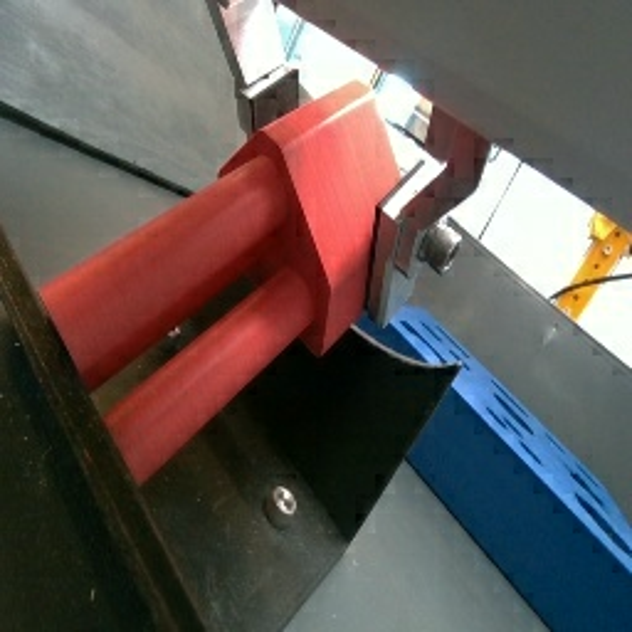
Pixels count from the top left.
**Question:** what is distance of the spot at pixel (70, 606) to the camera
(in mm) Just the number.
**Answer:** 87

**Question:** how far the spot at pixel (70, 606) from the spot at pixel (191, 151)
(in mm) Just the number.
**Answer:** 333

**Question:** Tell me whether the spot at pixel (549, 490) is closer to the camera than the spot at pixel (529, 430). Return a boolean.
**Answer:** True

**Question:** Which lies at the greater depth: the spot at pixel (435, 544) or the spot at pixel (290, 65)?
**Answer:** spot at pixel (435, 544)

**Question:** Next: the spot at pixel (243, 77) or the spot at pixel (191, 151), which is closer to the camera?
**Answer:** spot at pixel (243, 77)

